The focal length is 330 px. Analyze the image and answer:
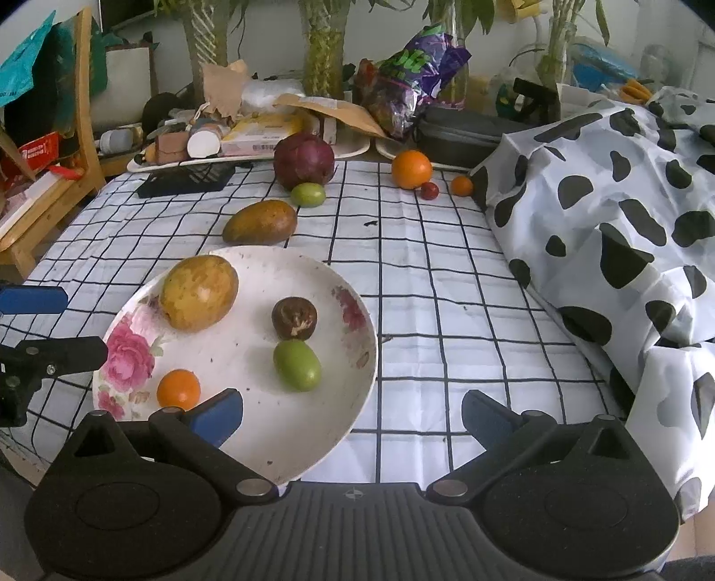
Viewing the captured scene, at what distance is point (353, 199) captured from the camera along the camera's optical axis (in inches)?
14.99

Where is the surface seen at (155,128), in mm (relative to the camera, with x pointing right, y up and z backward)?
(-576, 531, -736)

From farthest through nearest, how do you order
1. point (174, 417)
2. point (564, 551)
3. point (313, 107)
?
point (313, 107)
point (174, 417)
point (564, 551)

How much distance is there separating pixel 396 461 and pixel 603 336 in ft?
0.61

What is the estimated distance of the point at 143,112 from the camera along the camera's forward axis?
0.71 metres

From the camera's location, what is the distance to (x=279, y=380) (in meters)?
0.22

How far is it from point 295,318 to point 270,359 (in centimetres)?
3.5

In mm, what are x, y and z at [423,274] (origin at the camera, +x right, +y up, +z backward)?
(63, 34, -298)

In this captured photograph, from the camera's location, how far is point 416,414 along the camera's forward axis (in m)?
0.21

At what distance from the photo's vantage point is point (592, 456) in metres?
0.06

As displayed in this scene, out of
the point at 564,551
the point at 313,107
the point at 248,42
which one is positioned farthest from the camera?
the point at 248,42

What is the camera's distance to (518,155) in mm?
336

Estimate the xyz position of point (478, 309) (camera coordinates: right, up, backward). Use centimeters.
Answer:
(10.7, 0.1, -27.3)

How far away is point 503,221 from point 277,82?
50.7 cm

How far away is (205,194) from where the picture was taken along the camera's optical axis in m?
0.40

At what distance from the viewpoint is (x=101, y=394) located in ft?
0.57

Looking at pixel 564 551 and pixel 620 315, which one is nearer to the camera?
pixel 564 551

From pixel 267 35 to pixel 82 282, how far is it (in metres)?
1.00

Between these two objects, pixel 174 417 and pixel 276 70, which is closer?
pixel 174 417

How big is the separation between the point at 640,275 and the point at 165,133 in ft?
2.06

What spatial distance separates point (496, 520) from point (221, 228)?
14.44 inches

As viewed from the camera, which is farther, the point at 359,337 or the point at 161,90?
the point at 161,90

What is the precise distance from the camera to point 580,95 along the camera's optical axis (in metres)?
0.37
